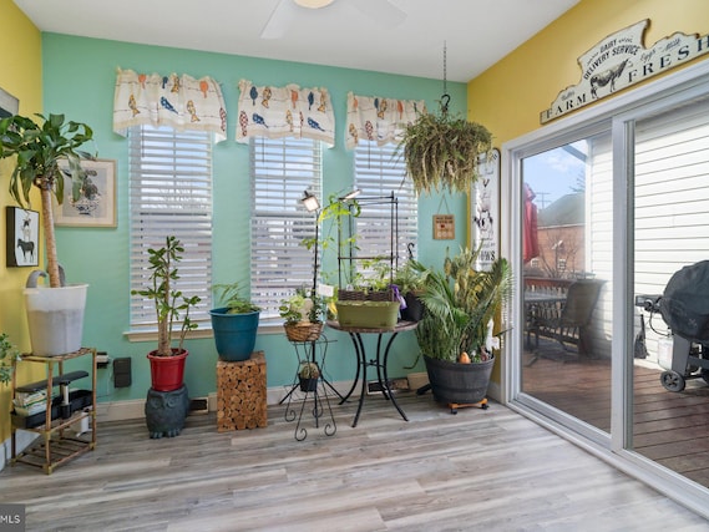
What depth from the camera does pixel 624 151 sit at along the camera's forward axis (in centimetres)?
225

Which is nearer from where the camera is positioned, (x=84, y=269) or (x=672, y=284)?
(x=672, y=284)

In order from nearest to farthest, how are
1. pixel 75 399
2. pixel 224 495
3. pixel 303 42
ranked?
pixel 224 495 → pixel 75 399 → pixel 303 42

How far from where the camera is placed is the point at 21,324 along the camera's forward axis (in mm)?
2274

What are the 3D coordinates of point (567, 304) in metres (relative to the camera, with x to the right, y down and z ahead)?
(1.51, 0.27, 2.76)

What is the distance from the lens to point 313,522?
1.72 meters

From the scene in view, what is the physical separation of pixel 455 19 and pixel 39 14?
2713mm

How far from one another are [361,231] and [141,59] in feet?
6.92

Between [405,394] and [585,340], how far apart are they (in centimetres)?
145

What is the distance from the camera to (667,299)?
2.14 meters

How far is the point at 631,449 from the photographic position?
7.52ft

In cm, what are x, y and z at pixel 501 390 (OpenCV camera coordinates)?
(121, 103, 318)

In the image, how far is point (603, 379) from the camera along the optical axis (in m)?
2.50

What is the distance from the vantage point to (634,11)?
7.05ft

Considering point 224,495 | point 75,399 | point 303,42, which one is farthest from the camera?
point 303,42

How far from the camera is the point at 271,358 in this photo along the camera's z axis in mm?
3050

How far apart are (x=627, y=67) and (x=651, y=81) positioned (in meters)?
0.17

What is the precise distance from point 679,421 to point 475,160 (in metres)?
1.88

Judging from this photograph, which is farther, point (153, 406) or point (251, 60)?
point (251, 60)

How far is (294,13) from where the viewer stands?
6.56 feet

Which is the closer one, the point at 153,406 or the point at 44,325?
the point at 44,325

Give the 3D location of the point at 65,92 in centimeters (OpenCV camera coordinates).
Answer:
(-205, -122, 258)

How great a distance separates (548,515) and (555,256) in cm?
170
